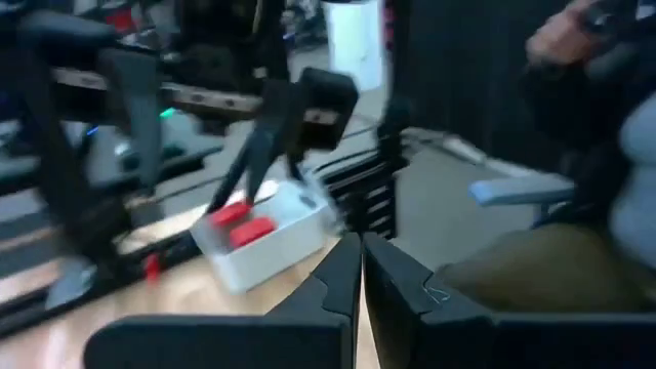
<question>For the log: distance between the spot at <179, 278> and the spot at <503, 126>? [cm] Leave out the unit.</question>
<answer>238.1</answer>
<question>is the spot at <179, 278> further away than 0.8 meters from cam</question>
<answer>no</answer>
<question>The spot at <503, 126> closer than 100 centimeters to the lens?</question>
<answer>no</answer>
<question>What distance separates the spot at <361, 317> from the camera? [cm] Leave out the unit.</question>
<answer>44.6</answer>
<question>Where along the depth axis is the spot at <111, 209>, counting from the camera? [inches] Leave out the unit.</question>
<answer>20.7</answer>
